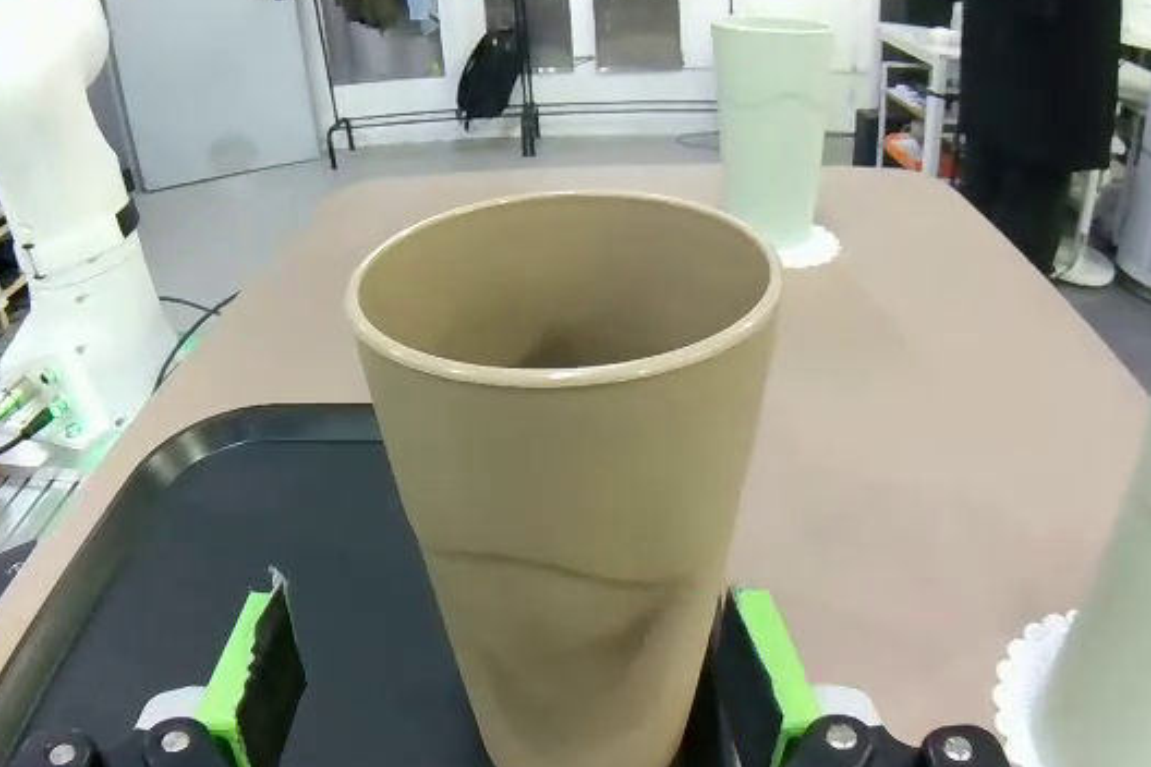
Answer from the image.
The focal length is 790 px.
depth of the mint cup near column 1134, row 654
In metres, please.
0.155 metres
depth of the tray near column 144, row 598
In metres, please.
0.301 metres
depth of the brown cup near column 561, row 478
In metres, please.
0.130 metres
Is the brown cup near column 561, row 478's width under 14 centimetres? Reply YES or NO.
YES
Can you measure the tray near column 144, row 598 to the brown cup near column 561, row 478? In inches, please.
9.6 inches
